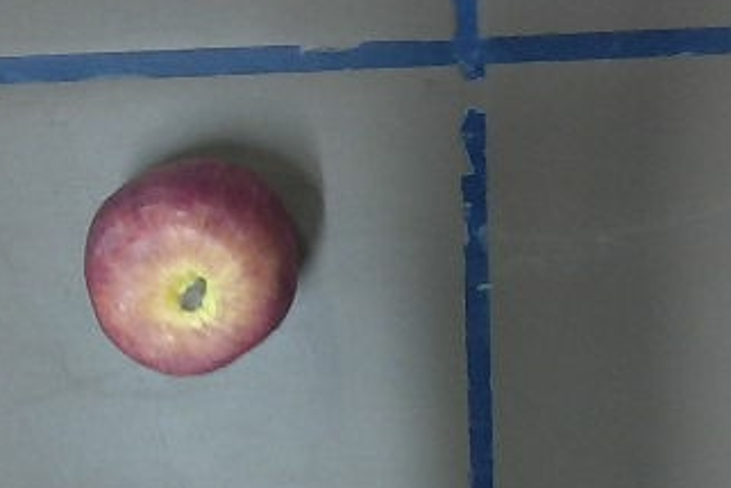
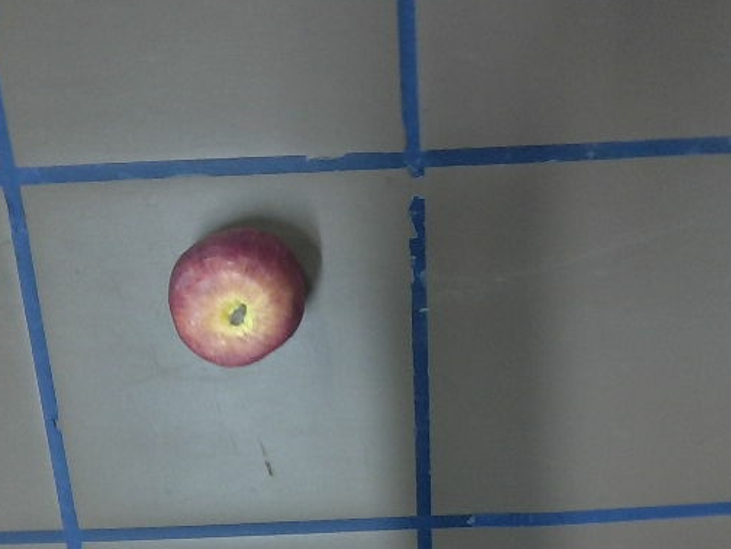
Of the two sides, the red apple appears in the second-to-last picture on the left.
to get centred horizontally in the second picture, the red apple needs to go right.
